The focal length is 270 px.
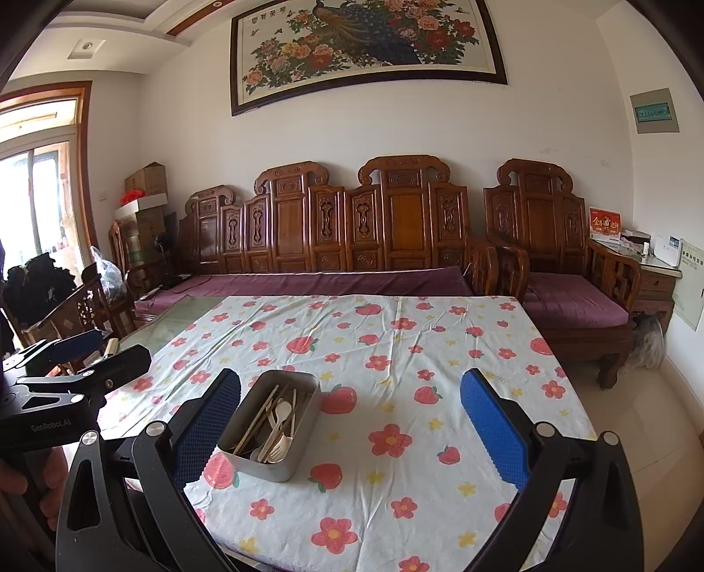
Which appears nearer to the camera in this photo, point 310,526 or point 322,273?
point 310,526

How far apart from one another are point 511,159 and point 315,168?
1.161 meters

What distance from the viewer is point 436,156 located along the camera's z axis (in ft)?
4.273

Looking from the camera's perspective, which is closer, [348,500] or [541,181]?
[348,500]

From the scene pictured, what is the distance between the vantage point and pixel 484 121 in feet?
3.850

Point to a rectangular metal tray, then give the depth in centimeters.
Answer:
[247, 427], 41.9 centimeters

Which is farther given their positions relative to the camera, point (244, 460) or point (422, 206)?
point (422, 206)

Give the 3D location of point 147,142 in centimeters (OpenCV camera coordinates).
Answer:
(-191.8, -146.1, 169.6)

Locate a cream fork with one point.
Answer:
(277, 449)

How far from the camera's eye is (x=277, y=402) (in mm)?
461

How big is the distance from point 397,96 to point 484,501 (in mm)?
1749

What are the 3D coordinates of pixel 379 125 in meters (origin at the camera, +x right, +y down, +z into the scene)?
(0.170, -0.993, 1.339)

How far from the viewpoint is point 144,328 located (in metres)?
0.830

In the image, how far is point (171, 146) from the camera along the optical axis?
1.665 meters

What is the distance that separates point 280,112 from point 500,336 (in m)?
1.744

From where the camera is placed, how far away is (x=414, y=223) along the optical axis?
1.426 meters

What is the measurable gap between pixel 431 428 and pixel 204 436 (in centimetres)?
40.8

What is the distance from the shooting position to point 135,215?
1.507 metres

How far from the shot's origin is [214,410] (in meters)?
0.088
